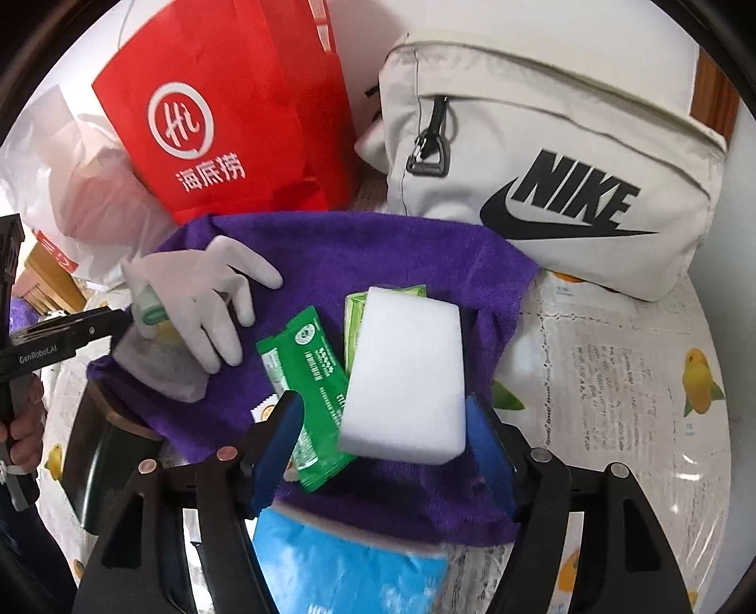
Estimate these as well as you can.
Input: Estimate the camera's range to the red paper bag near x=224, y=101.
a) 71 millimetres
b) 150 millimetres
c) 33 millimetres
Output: b
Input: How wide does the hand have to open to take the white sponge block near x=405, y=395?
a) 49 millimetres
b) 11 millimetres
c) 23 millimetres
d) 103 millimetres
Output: a
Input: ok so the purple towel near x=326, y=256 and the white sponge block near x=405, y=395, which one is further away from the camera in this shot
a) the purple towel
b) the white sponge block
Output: a
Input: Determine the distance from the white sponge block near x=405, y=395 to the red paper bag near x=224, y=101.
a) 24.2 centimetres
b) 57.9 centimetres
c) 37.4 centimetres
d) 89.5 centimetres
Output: a
